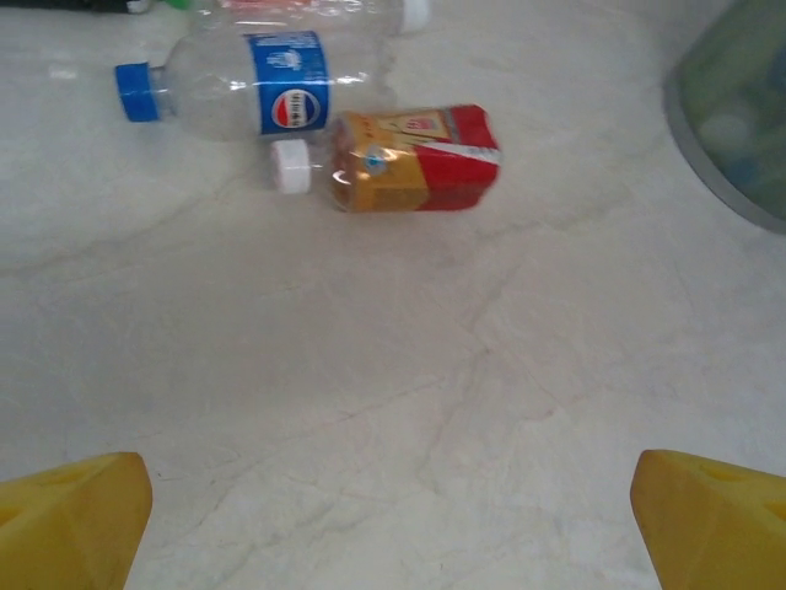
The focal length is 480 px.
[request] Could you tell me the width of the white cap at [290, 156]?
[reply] approximately 20 mm
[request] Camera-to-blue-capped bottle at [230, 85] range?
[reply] approximately 263 mm
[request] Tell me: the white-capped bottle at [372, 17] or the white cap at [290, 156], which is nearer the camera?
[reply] the white cap
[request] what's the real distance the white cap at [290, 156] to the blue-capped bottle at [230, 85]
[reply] approximately 52 mm
